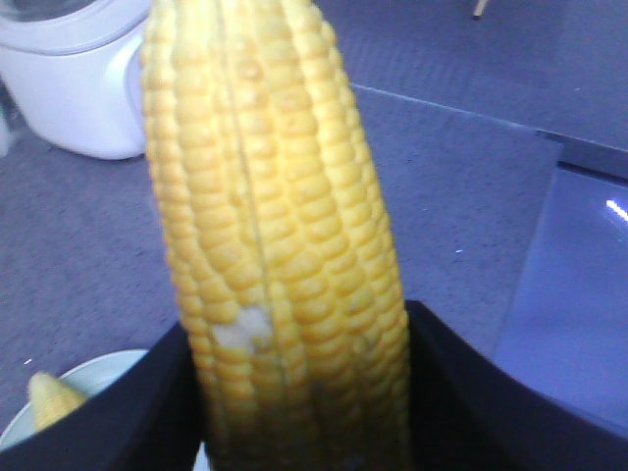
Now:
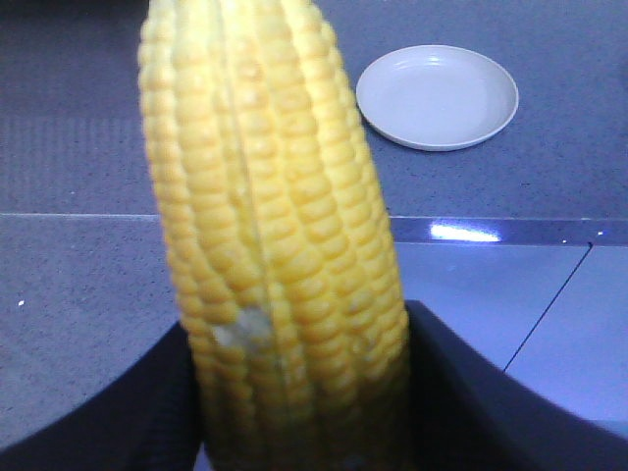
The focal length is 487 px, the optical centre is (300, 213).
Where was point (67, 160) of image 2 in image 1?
[398, 52]
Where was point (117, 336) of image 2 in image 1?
[437, 191]
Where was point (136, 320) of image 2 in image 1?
[454, 185]
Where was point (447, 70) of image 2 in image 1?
out of view
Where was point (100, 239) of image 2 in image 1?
[425, 117]
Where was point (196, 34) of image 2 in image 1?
moved
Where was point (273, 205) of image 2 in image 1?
moved
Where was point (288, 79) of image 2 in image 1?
moved
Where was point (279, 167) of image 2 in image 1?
moved
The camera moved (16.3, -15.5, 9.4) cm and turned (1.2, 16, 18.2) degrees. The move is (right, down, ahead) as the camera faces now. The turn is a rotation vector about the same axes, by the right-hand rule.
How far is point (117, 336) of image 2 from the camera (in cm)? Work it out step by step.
In image 1: (437, 191)
Lens distortion: small
Without the rotation = (437, 191) rotated by (-1.2, -16, -18.2) degrees = (288, 183)
Shift in x = 288 - 117 = 171 px
Pixels from centre = 288 - 300 = -12 px
Depth = (focal length × move right - pixels from centre × move ahead) / shift = (487 × 16.3 - (-12) × 9.4) / 171 = (7938.1 - (-112.8)) / 171 = 8050.9 / 171 = 47.1 cm
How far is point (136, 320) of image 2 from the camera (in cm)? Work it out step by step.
In image 1: (454, 185)
Lens distortion: small
Without the rotation = (454, 185) rotated by (-1.2, -16, -18.2) degrees = (301, 172)
Shift in x = 301 - 136 = 165 px
Pixels from centre = 301 - 300 = 1 px
Depth = (focal length × move right - pixels from centre × move ahead) / shift = (487 × 16.3 - 1 × 9.4) / 165 = (7938.1 - 9.4) / 165 = 7928.7 / 165 = 48.1 cm
